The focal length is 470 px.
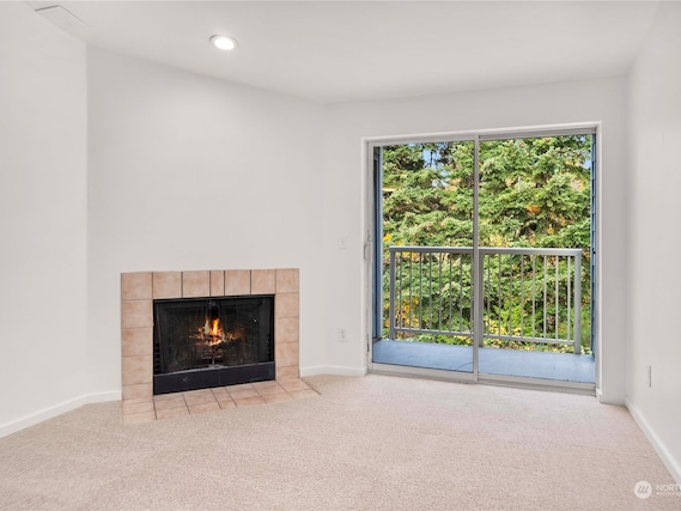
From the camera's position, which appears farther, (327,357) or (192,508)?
(327,357)

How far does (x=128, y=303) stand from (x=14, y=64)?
1.45m

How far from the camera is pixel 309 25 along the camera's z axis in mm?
2441

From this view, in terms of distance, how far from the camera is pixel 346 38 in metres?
2.58

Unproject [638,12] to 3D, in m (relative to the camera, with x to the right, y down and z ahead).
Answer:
(1.41, -1.15, 2.23)

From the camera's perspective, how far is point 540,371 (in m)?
3.72

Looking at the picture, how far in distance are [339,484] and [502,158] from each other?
316cm

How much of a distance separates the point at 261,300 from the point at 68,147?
61.7 inches

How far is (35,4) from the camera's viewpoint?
2.37 m

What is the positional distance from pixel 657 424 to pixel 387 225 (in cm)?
240

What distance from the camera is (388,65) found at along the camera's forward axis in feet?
9.57

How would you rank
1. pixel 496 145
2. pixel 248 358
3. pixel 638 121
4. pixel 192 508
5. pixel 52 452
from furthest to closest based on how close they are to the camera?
pixel 496 145 → pixel 248 358 → pixel 638 121 → pixel 52 452 → pixel 192 508

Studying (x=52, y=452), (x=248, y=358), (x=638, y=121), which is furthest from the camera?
(x=248, y=358)

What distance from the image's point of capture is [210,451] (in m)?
2.24

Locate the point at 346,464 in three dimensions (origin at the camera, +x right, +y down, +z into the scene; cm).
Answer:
(3, 94, 211)

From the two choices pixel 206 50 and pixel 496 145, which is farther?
pixel 496 145

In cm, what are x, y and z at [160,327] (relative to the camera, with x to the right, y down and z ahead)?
(-120, 48, 315)

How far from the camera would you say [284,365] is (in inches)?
137

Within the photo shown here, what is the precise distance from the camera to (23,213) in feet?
8.10

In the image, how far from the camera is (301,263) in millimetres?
3584

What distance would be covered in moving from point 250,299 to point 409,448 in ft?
5.36

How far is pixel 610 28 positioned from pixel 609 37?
0.11 meters

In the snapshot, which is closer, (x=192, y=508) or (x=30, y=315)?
(x=192, y=508)
